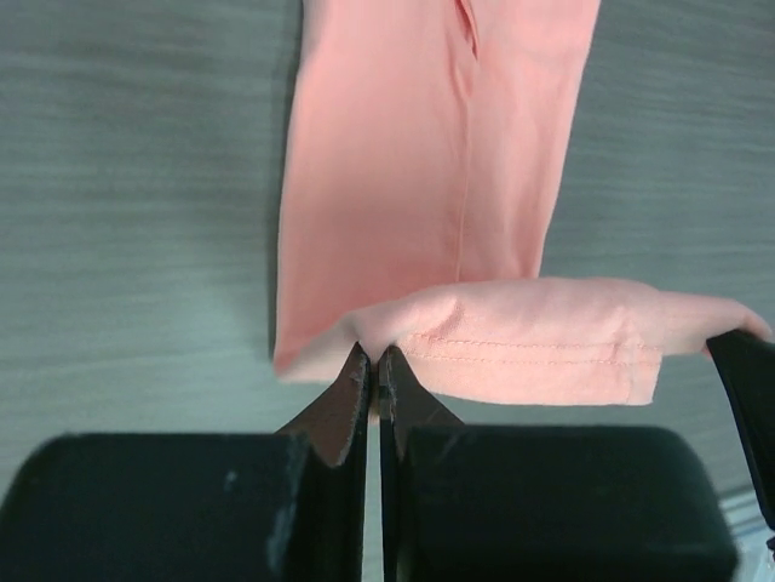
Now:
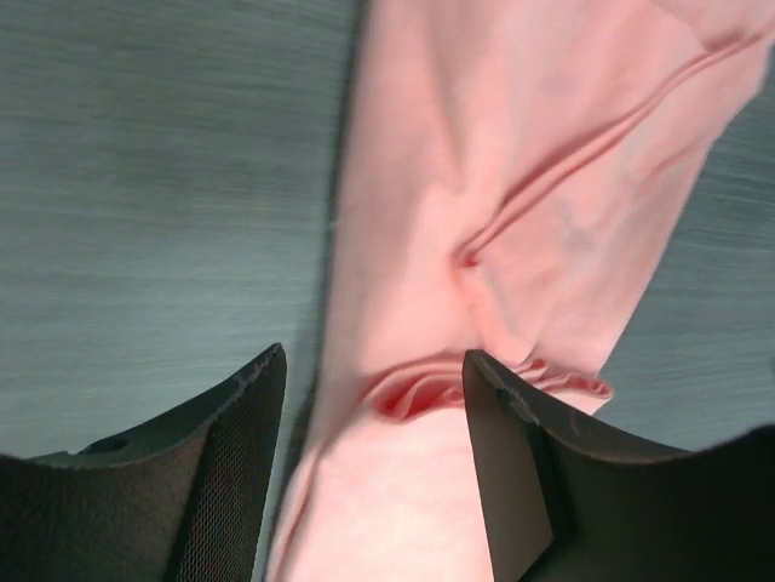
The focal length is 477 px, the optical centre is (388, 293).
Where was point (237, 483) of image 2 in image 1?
on the gripper
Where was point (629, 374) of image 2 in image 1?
[622, 94]
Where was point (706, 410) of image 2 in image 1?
[715, 167]
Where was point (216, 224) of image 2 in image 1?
out of view
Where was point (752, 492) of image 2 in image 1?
on the gripper
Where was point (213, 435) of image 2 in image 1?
on the gripper
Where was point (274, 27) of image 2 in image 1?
out of view
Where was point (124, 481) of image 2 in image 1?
on the gripper
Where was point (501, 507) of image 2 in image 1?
on the gripper
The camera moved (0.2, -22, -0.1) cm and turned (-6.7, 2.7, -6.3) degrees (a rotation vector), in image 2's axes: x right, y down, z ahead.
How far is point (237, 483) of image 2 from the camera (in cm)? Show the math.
In image 1: it moves with the camera, so can't triangulate
Estimated depth ≈ 9.5 cm
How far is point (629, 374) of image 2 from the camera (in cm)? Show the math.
In image 1: (622, 94)
Lens distortion: small
Without the rotation = (622, 94) rotated by (6.7, -2.7, 6.3) degrees = (630, 58)
Parallax in y = 58 - 374 = -316 px
Pixels from centre = 58 - 293 = -235 px
Depth = (focal length · move down - pixels from centre · move ahead) / parallax = (477 · (-22) - (-235) · (-0.1)) / (-316) = (-10494 - 23.5) / (-316) = -10517.5 / (-316) = 33.3 cm
